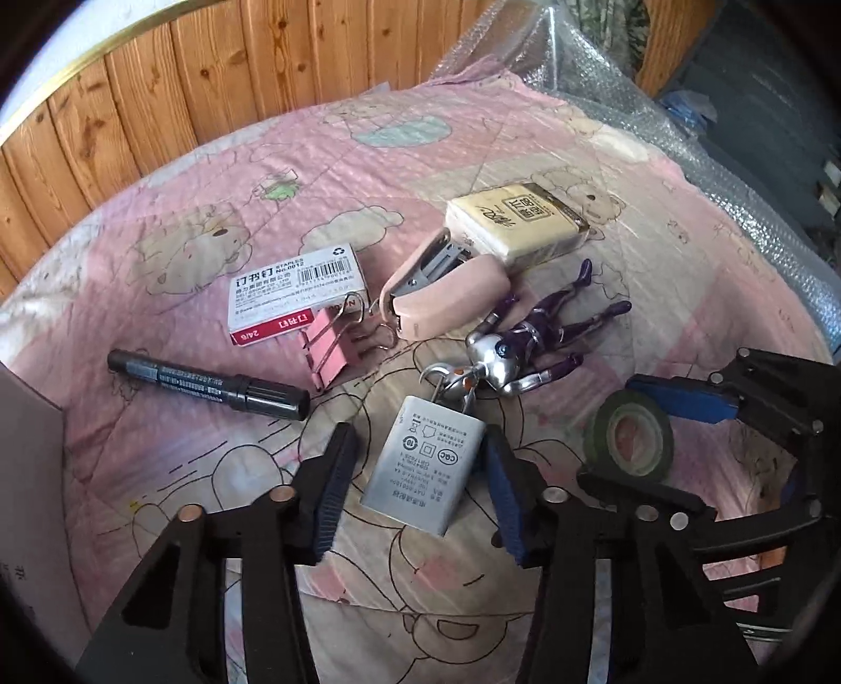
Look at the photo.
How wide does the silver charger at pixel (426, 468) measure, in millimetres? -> Around 31 mm across.
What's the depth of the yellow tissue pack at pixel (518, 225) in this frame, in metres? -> I'd estimate 0.159 m.
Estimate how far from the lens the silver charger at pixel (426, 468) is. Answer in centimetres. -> Close to 10.2 cm.
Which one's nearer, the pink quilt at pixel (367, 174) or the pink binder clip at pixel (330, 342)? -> The pink binder clip, it seems.
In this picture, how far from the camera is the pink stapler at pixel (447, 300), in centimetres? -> I'd say 13.7 cm.
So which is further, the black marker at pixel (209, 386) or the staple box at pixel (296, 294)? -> The more distant is the staple box.
